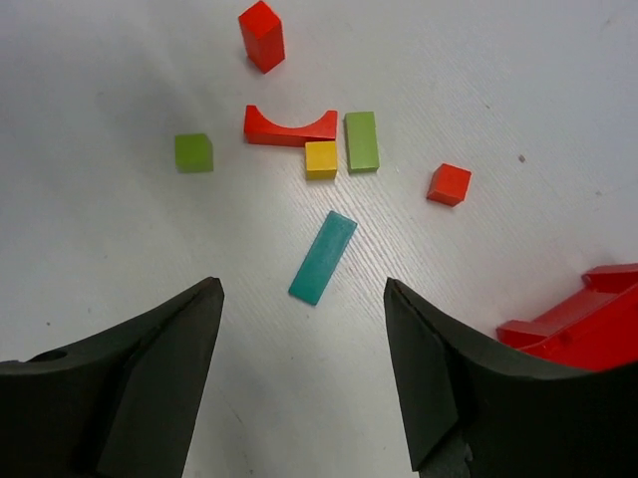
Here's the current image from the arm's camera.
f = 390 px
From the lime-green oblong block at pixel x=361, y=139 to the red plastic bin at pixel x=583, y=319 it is 208 mm.
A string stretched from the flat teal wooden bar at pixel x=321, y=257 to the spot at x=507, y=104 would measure 219 mm.
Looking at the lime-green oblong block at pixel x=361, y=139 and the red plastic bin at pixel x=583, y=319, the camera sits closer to the red plastic bin.
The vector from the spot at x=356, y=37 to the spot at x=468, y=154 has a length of 147 mm.
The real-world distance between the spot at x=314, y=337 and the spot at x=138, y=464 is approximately 239 mm.
